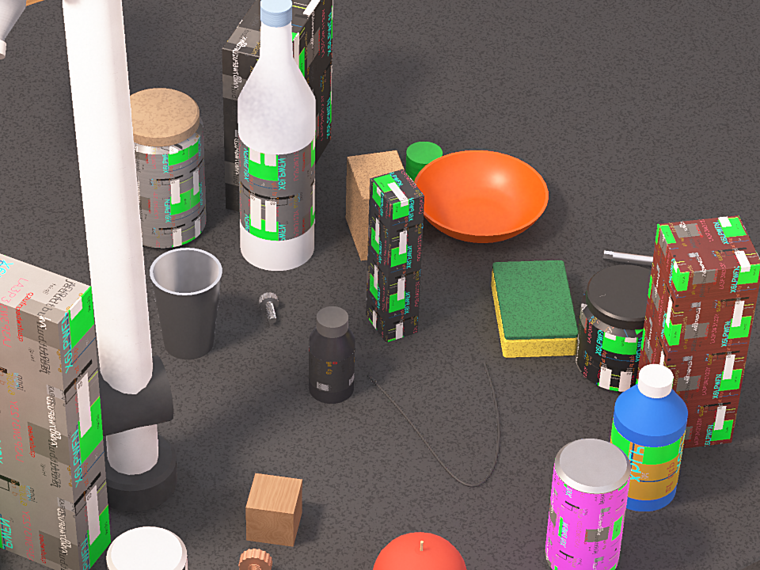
Depth of the can at x=587, y=506 from the viewer?
1.98 meters.
For this image, is the camera closer to the bowl at x=481, y=195 or not, when compared with the bottle at x=651, y=437? (Y/N)
N.
What's the camera depth reading for the spot at x=26, y=380?
1.90 meters.
What's the z-distance of the cube at x=274, y=510 from the camera?
2.05 meters.
